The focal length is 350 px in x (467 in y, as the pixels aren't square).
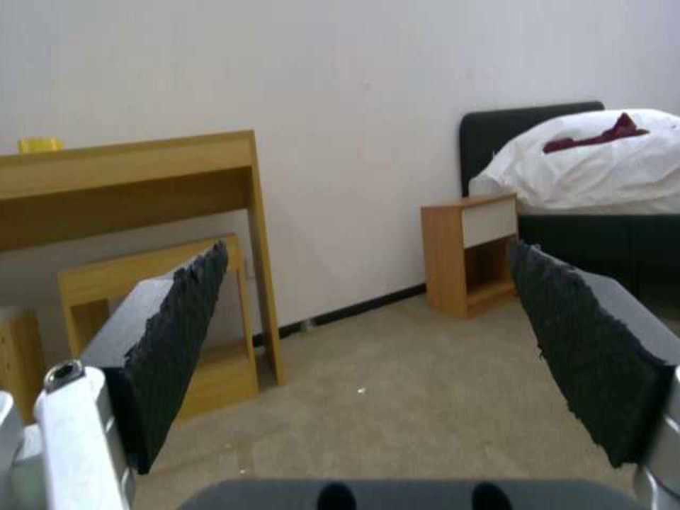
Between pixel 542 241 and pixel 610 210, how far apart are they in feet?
1.118

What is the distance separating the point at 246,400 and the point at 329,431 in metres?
0.435

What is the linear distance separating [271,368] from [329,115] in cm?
109.3

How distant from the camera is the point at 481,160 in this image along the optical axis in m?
2.304

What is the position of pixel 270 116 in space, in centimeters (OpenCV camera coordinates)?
(-38.6, -56.2, 184.7)

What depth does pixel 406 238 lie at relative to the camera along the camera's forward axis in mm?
2191

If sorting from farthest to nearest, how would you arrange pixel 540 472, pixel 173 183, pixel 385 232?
pixel 385 232, pixel 173 183, pixel 540 472

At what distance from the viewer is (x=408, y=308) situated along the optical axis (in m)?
2.043

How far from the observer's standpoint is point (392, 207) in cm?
214.3

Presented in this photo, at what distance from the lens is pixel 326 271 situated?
78.85 inches

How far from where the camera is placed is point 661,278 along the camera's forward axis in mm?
1371

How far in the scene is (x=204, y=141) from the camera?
1.273 metres

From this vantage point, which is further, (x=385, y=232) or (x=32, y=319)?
(x=385, y=232)

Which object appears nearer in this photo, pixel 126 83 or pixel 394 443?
pixel 394 443

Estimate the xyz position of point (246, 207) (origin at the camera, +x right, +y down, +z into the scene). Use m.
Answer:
(-0.481, -0.183, 1.724)

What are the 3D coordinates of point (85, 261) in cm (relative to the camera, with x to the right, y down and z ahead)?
(-117.9, 2.1, 156.3)

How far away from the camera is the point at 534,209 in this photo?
178.1 cm

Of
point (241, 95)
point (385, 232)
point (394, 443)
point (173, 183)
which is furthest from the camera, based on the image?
point (385, 232)

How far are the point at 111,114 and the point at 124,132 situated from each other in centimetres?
7.7

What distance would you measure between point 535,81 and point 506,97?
28.7 centimetres

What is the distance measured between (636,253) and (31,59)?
8.673ft

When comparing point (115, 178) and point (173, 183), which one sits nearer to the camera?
point (115, 178)

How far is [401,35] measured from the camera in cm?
208.5
